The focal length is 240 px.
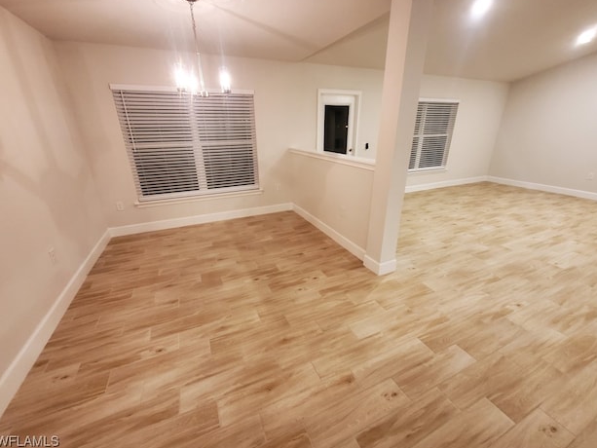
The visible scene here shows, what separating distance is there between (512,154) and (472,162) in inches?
32.8

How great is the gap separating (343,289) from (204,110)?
123 inches

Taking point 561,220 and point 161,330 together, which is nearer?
point 161,330

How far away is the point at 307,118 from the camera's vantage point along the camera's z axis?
4.13 m

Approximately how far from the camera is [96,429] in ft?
4.09

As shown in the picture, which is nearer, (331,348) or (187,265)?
(331,348)

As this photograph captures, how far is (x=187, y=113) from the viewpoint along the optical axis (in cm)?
341

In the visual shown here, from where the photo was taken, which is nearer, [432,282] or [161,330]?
[161,330]

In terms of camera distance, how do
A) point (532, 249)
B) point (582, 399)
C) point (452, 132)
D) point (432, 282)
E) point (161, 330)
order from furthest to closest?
point (452, 132), point (532, 249), point (432, 282), point (161, 330), point (582, 399)

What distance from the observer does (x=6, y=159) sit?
1645mm

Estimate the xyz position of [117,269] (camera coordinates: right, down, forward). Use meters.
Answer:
(-2.01, 0.50, 2.68)

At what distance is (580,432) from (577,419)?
0.07m

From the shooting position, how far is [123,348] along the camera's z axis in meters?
1.72

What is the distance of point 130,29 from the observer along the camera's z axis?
2403mm

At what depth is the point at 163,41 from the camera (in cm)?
275

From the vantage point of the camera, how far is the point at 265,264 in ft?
9.04

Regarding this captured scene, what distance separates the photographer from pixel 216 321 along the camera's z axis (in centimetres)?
195

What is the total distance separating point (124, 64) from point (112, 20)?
84 centimetres

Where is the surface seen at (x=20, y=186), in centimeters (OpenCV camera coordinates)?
(-203, -27, 175)

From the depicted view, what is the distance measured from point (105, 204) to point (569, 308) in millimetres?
5164

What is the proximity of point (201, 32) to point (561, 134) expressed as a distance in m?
6.95

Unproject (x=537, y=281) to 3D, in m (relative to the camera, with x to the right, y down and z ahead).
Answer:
(2.32, 0.56, 2.39)

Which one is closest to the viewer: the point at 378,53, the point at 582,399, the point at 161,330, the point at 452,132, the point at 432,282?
the point at 582,399
